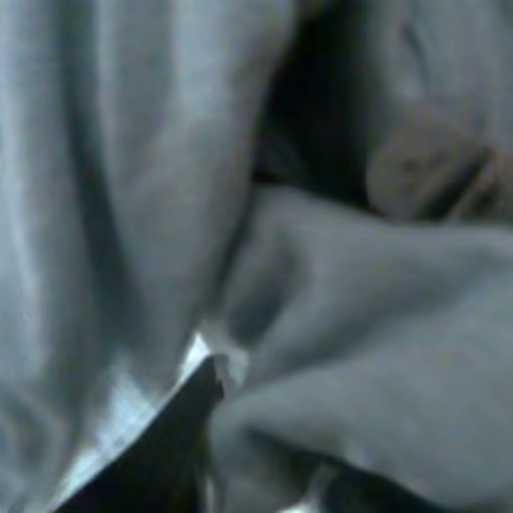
Is the cloth at (x=453, y=369) inside 10 cm of the manipulator's finger tips?
A. No B. Yes
Answer: B.
